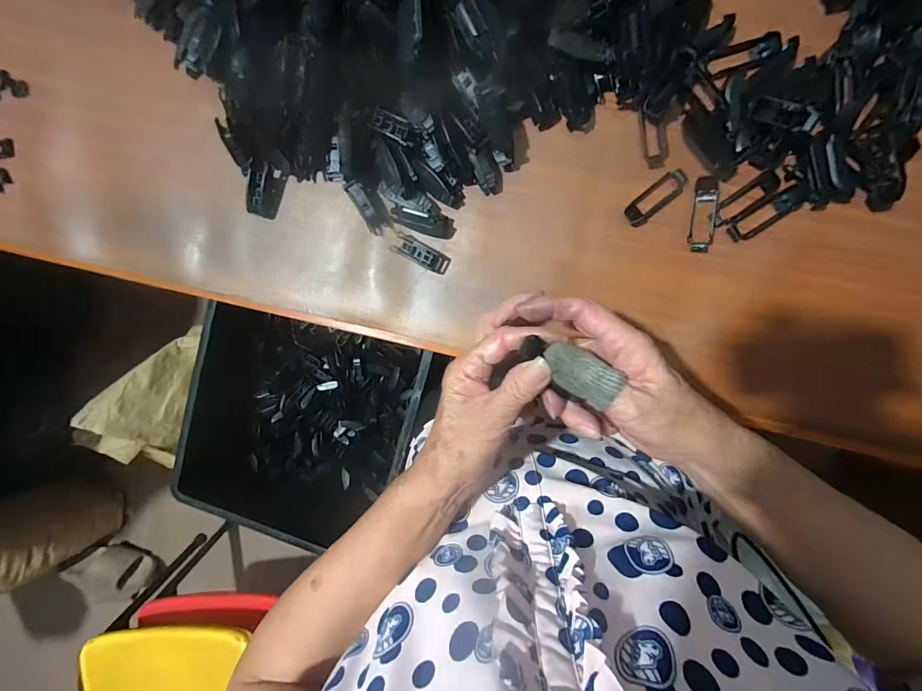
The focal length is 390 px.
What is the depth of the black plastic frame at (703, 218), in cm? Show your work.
Endpoints: (709, 175), (698, 253)
True span ≈ 6.3 cm
Apparent span = √((709 − 698)² + (253 − 175)²) = 79 px
Distance = focal length × true span / apparent span = 390 × 6.3 / 79 = 31.1 cm
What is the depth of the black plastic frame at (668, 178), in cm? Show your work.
Endpoints: (627, 221), (685, 173)
True span ≈ 6.2 cm
Apparent span = √((685 − 627)² + (221 − 173)²) = 75 px
Distance = focal length × true span / apparent span = 390 × 6.2 / 75 = 32.2 cm
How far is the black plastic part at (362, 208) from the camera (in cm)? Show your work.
Endpoints: (349, 182), (382, 234)
True span ≈ 5.5 cm
Apparent span = √((382 − 349)² + (234 − 182)²) = 62 px
Distance = focal length × true span / apparent span = 390 × 5.5 / 62 = 34.6 cm
